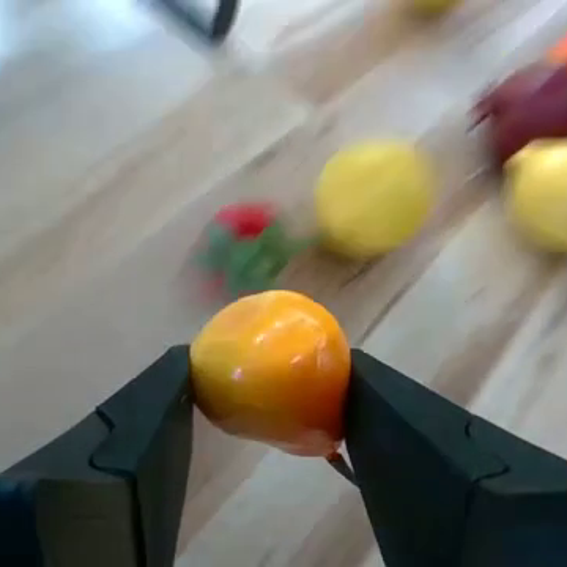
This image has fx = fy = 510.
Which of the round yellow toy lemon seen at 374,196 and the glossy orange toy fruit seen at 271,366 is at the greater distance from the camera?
round yellow toy lemon

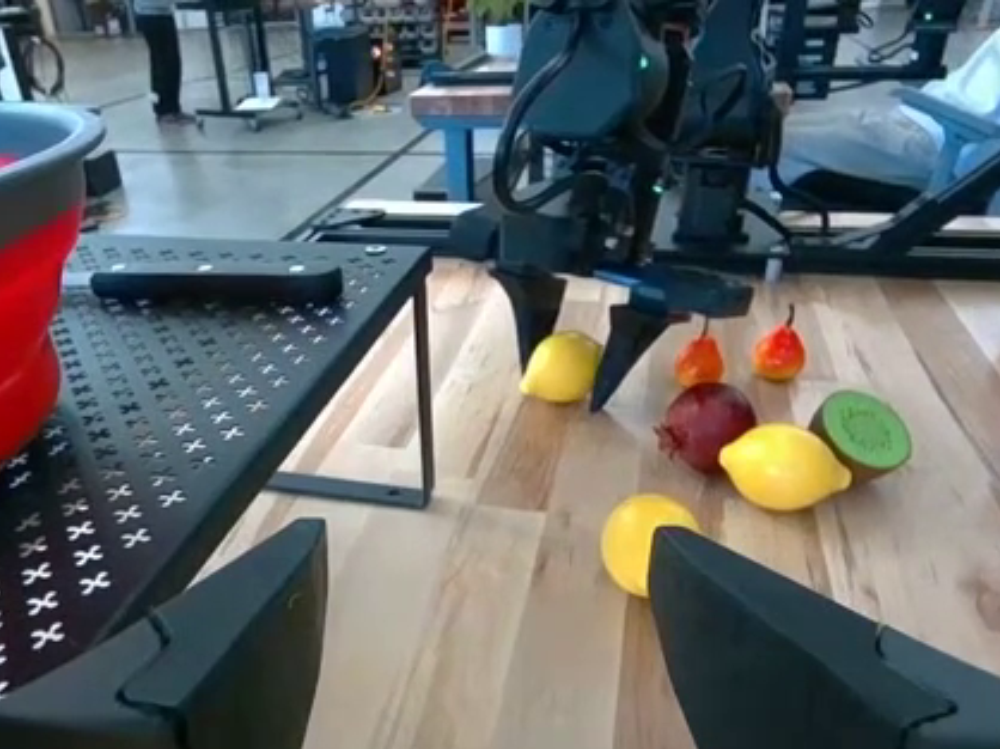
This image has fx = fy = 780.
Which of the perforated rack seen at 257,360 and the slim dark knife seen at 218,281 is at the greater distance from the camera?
slim dark knife

